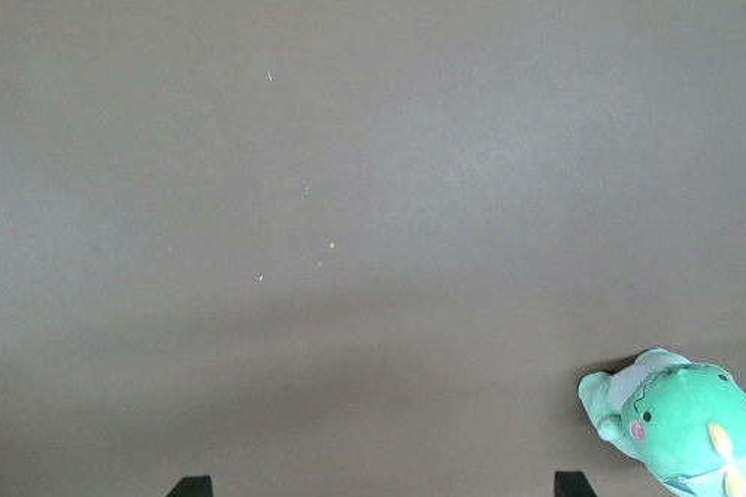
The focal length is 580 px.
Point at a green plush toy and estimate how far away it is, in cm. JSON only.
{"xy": [681, 429], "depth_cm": 43.2}
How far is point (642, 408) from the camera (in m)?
0.46
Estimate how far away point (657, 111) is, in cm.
57.5
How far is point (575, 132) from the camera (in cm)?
57.7
